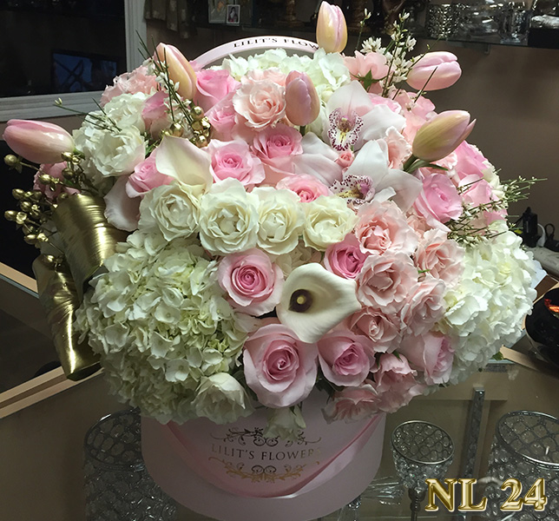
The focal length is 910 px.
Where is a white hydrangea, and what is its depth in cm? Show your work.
Location: (161, 325)
Edges: (141, 231), (180, 420)
Apparent size = √((180 − 141)² + (420 − 231)²) = 193 px
Physical size ≈ 17.0 cm
Distance from the camera = focal length × physical size ÷ apparent size = 910 × 17.0 ÷ 193 = 80.2 cm
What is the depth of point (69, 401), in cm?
114.9
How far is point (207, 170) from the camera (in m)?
0.82
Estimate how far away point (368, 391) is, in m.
0.82
